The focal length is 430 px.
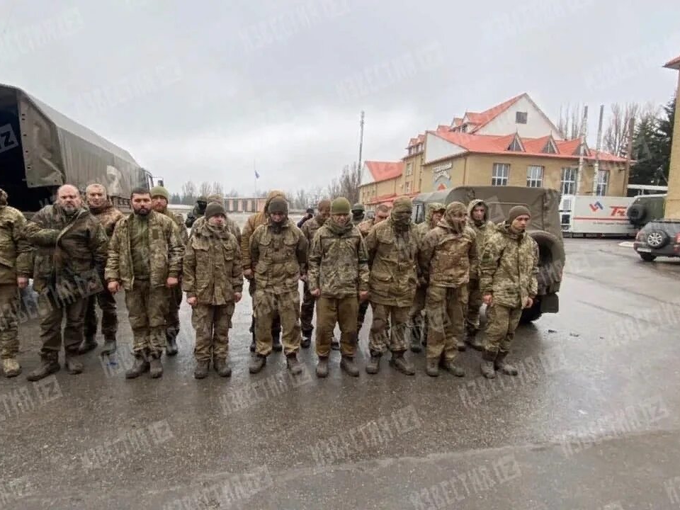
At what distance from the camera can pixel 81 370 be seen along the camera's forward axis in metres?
3.98

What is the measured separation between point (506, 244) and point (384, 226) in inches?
47.1

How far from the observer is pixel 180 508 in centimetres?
230

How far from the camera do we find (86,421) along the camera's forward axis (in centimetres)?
311

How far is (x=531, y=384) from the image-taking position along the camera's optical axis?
4307mm

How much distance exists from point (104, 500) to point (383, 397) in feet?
7.48

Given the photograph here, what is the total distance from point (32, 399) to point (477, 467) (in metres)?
3.46

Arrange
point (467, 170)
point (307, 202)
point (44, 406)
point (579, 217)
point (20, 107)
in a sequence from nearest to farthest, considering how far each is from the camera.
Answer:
point (44, 406) < point (20, 107) < point (579, 217) < point (467, 170) < point (307, 202)

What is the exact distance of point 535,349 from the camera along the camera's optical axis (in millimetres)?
5354

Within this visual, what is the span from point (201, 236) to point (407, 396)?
238 cm

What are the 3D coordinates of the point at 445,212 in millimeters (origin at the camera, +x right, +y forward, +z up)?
(1083, 4627, 445)

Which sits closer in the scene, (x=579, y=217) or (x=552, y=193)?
(x=552, y=193)

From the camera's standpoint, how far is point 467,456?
2982 mm

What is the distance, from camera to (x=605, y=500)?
8.60 ft

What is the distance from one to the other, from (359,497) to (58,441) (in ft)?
6.82

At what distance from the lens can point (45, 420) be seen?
10.1 feet

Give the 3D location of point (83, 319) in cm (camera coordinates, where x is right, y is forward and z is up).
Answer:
(-264, 425, -67)

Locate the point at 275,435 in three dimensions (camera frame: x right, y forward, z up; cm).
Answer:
(-47, 309, -130)

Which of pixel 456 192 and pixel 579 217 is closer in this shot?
pixel 456 192

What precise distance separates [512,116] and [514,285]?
134ft

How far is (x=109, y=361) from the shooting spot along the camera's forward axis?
426 cm

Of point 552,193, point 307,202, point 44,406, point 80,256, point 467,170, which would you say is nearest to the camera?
point 44,406

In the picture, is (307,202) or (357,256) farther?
(307,202)
